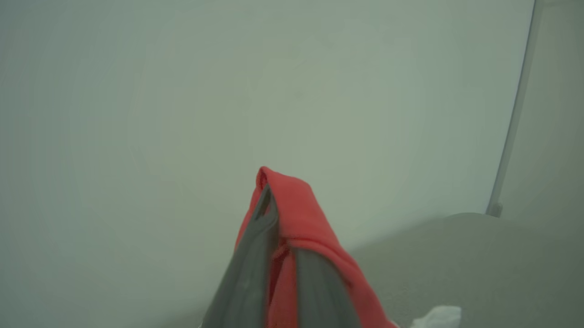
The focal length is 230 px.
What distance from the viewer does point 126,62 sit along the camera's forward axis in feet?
0.85

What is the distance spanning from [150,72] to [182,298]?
377 mm

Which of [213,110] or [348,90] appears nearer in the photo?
[213,110]

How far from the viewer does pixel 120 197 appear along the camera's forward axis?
0.30m

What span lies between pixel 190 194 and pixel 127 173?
0.287ft

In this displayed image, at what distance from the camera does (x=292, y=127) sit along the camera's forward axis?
39.0cm

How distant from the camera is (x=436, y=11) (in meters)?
0.44

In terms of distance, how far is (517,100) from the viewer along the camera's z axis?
69.5cm

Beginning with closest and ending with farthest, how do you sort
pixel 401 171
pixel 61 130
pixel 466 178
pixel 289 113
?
1. pixel 61 130
2. pixel 289 113
3. pixel 401 171
4. pixel 466 178

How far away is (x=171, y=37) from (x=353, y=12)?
0.934ft

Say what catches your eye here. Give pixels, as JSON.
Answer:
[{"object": "red clothing", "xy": [296, 205]}]

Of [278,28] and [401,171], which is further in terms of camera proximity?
[401,171]

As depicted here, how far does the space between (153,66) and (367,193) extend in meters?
0.46

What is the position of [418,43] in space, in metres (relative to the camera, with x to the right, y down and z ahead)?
(0.253, -0.280, 0.441)

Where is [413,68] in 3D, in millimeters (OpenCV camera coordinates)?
(250, -236, 458)

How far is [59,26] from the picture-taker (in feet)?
0.72

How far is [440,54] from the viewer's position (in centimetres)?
48.4

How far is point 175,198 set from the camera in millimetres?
340
